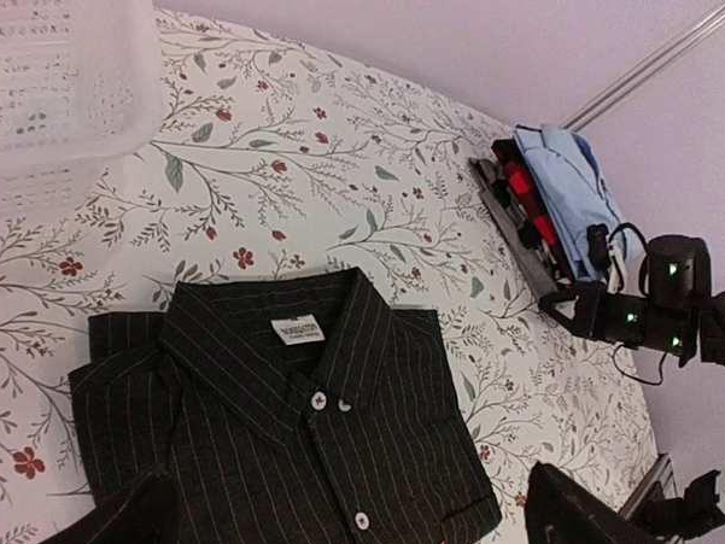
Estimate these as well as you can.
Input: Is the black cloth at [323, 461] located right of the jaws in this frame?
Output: No
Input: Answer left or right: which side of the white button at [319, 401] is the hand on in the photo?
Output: Right
